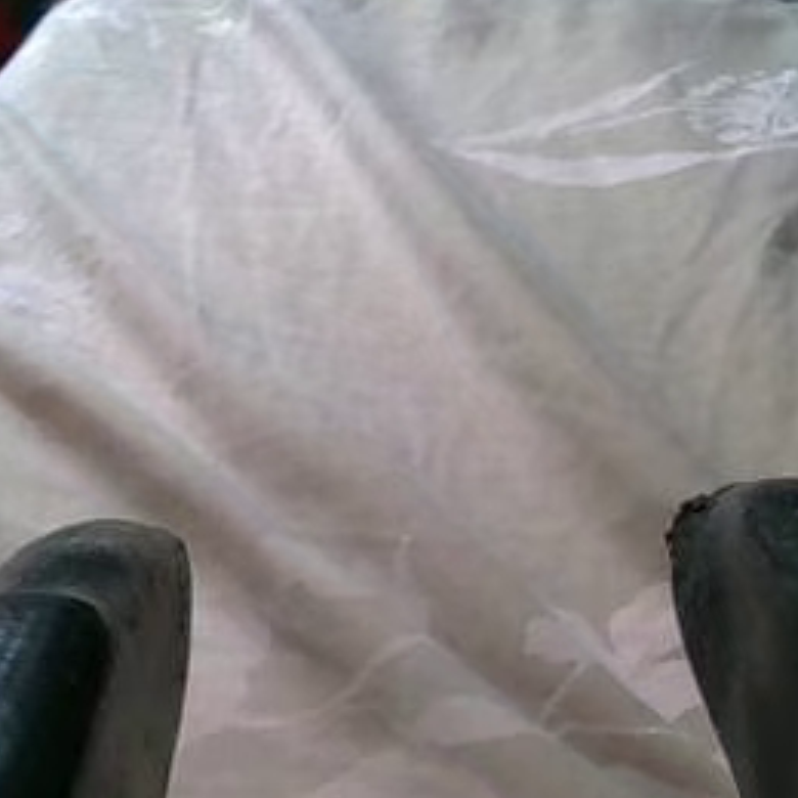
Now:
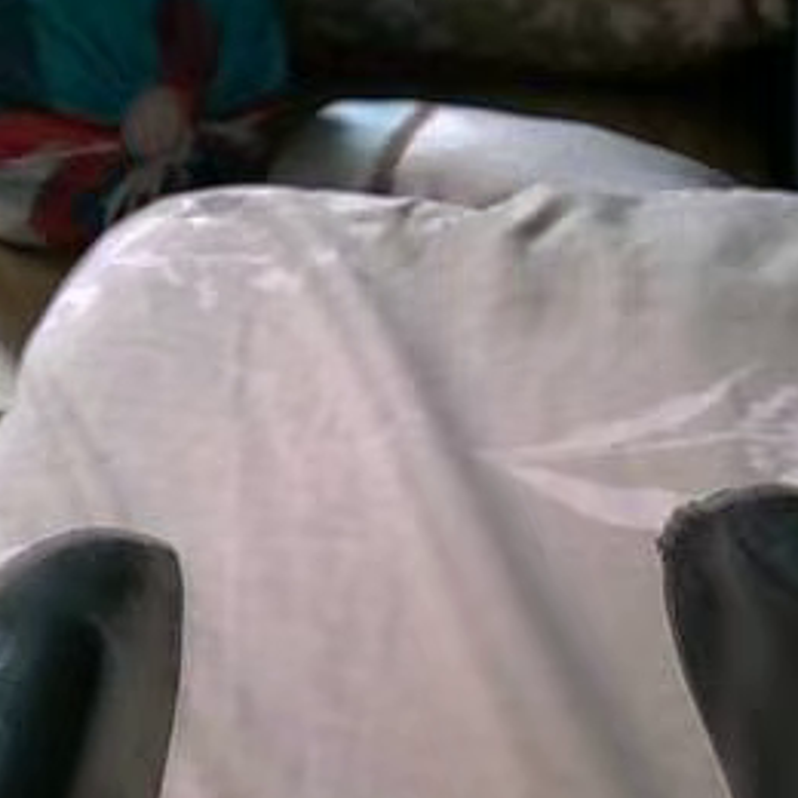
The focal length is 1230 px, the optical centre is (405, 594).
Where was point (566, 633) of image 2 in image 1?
[518, 259]
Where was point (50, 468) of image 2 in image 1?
[3, 163]
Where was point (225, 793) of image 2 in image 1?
[190, 380]
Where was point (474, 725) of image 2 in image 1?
[431, 326]
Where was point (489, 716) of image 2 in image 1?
[446, 319]
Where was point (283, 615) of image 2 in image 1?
[241, 257]
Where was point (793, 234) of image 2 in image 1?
out of view
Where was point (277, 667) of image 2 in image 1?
[237, 293]
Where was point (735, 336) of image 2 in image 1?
[673, 43]
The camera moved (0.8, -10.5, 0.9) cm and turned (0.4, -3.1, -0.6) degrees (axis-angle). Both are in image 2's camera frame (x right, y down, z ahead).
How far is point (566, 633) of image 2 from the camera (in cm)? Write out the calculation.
Match in image 1: (518, 259)
Lens distortion: small
With the camera's turn undone = (518, 259) rotated by (-0.4, 3.1, 0.6) degrees = (589, 268)
Disparity in y = 268 - 633 = -365 px
Pixels from centre = 268 - 594 = -326 px
Depth = (focal length * move down - pixels from centre * move ahead) / disparity = (1230 * (-10.5) - (-326) * 0.9) / (-365) = (-12915 - (-293.4)) / (-365) = -12621.6 / (-365) = 34.6 cm
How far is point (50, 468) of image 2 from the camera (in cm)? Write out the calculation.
Match in image 1: (3, 163)
Lens distortion: small
With the camera's turn undone = (3, 163) rotated by (-0.4, 3.1, 0.6) degrees = (81, 176)
Disparity in y = 176 - 468 = -292 px
Pixels from centre = 176 - 594 = -418 px
Depth = (focal length * move down - pixels from centre * move ahead) / disparity = (1230 * (-10.5) - (-418) * 0.9) / (-292) = (-12915 - (-376.2)) / (-292) = -12538.8 / (-292) = 42.9 cm
